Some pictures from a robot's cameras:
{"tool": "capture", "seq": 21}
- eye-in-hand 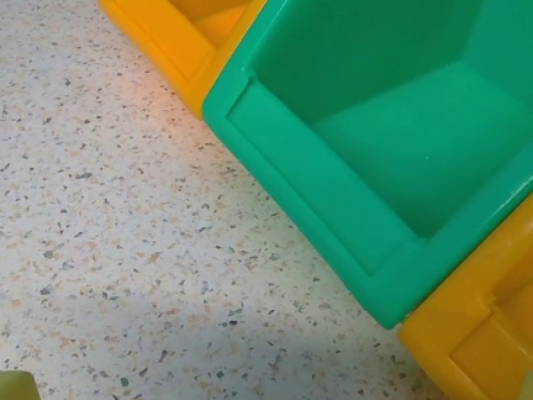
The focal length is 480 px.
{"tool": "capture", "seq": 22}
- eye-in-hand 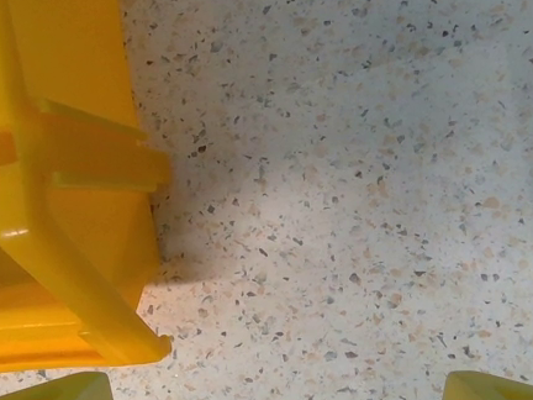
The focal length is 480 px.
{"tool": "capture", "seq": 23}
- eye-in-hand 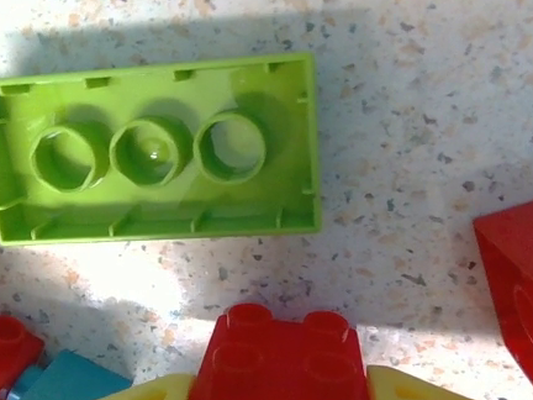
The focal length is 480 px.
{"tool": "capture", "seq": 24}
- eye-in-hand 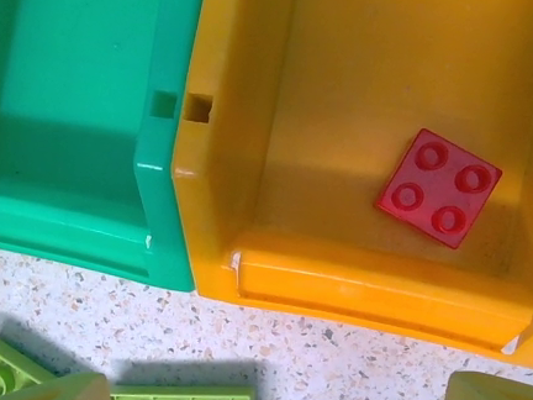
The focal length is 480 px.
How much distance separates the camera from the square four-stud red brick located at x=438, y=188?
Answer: 16.6cm.
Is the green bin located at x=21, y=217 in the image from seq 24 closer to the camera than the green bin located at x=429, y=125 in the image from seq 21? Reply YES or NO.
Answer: YES.
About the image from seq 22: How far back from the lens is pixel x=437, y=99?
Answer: 14.6cm.
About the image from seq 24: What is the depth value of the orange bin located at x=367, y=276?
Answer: 14.7cm.
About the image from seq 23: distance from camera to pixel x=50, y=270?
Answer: 11.1cm.
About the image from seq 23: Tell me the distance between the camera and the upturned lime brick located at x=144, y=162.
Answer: 9.4cm.
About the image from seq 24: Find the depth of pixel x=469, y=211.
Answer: 16.4cm.
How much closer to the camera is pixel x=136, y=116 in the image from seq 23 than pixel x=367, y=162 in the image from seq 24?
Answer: 9.6cm.
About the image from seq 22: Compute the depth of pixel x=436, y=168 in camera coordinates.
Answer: 14.6cm.
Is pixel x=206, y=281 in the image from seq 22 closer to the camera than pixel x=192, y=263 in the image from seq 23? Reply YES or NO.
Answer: NO.
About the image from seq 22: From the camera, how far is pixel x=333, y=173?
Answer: 15.3cm.
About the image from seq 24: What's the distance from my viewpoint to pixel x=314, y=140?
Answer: 19.2cm.
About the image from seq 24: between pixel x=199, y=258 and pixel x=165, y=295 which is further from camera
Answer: Pixel x=165, y=295.
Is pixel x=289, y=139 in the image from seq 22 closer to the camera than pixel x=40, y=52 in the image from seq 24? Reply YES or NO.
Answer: YES.
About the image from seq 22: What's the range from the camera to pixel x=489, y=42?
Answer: 14.3cm.
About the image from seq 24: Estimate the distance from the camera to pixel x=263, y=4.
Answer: 14.2cm.
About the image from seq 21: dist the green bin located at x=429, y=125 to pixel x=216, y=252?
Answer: 13.2cm.
